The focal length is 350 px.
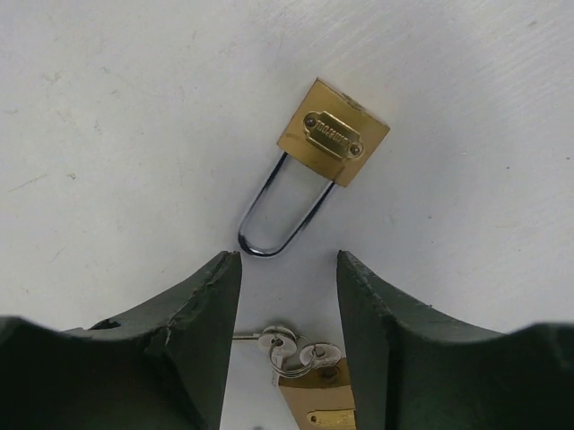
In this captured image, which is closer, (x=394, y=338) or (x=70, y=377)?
(x=70, y=377)

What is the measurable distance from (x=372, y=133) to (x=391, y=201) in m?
0.029

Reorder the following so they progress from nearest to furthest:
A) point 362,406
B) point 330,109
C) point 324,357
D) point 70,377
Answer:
1. point 70,377
2. point 362,406
3. point 330,109
4. point 324,357

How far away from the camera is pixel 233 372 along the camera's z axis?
0.638 ft

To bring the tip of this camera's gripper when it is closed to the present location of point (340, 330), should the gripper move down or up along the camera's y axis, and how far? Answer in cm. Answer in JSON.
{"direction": "down", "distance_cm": 3.6}

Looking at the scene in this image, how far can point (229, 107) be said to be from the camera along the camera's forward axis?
12.9 cm

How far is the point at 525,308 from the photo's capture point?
0.500 ft

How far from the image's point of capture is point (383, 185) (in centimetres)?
13.5

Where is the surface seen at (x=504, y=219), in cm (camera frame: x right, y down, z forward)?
(8.4, 0.1, 13.5)

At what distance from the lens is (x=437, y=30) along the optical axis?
110 millimetres

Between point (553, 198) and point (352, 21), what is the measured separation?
3.84 inches

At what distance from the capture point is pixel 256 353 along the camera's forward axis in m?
0.185

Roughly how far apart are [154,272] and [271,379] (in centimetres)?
8.7

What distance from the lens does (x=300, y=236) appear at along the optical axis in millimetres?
149

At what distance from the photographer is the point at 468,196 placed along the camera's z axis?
13.3 centimetres

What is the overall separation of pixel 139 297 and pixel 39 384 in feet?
0.489

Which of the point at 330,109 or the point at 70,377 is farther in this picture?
the point at 330,109

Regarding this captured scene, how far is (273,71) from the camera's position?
4.77 inches

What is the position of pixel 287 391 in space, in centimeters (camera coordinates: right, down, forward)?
(0.0, 8.7, 17.7)

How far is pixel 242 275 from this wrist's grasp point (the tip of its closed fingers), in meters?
0.026

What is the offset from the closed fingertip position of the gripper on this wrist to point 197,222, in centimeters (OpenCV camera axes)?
(-3.9, -1.6, 0.3)

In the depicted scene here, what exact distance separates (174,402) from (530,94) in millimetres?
137

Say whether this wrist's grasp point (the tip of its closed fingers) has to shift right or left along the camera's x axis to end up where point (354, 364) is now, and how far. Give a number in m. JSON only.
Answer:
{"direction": "right", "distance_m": 0.021}

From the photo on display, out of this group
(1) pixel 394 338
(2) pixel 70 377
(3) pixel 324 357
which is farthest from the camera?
(3) pixel 324 357

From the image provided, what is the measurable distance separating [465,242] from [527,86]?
6.0 cm

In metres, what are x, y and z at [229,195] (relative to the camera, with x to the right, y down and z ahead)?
(-0.024, -0.009, 0.145)

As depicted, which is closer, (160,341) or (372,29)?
(160,341)
